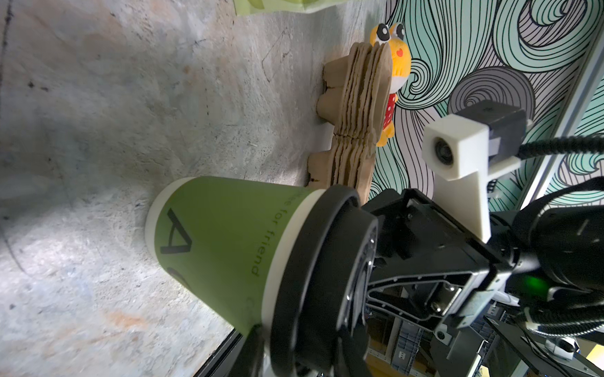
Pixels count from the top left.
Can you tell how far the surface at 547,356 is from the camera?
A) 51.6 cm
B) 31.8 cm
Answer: A)
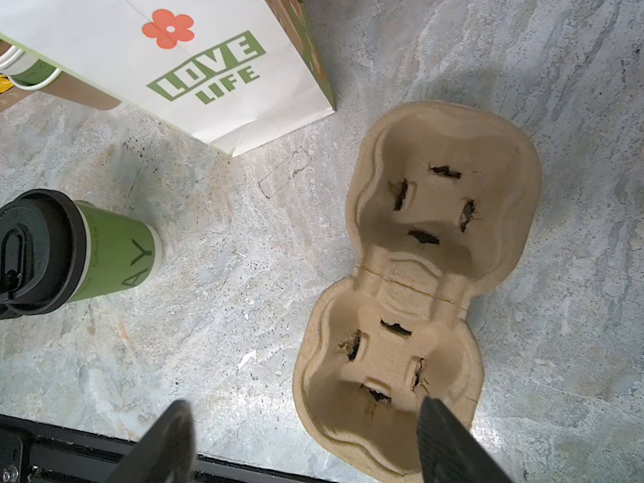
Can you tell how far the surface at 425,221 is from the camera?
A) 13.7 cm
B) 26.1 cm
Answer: B)
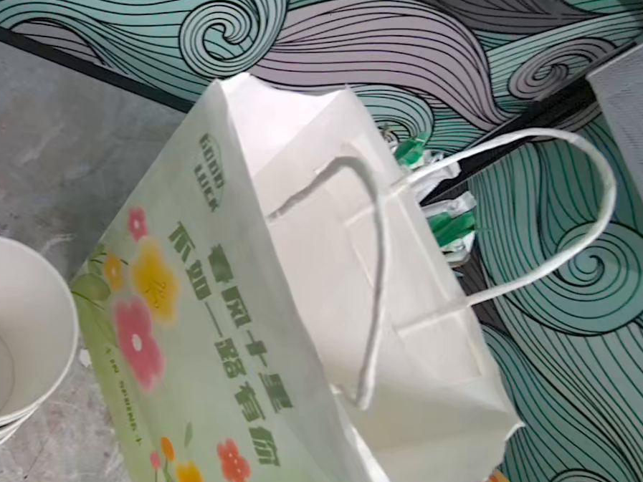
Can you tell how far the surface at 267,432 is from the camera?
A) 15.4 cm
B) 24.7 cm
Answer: B)
